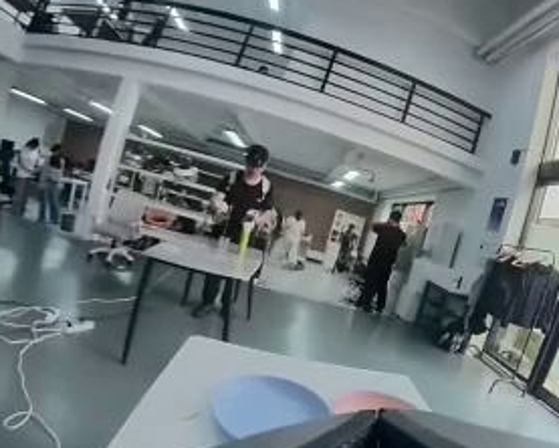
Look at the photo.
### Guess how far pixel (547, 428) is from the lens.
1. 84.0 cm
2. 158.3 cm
2

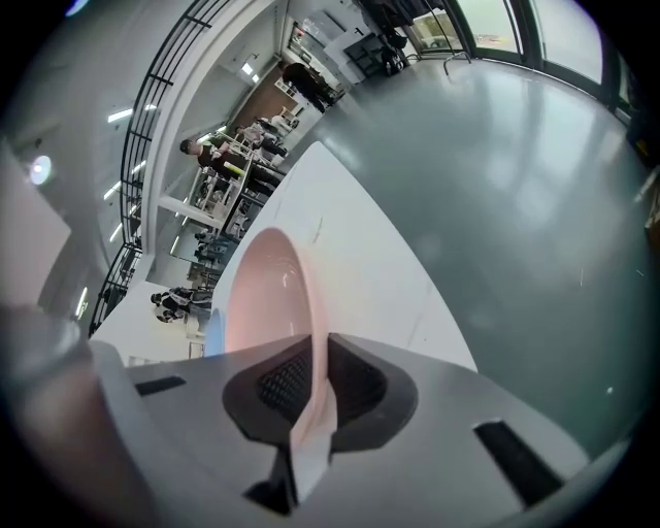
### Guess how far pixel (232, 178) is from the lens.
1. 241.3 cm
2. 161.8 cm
2

